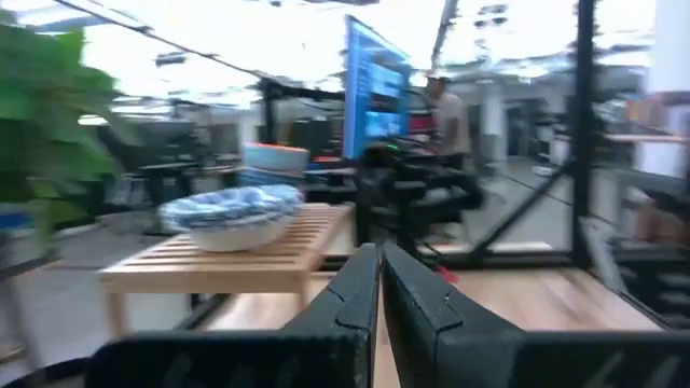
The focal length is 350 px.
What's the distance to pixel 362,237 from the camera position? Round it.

I'd say 1.19 m.

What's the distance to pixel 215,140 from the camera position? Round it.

I'd say 4.78 m.

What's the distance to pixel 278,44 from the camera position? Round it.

I'd say 4.09 m.

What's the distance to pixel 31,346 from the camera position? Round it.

I'd say 2.24 m.

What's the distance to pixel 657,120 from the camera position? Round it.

I'd say 2.54 m.

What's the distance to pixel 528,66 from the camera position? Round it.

I'd say 4.16 m.

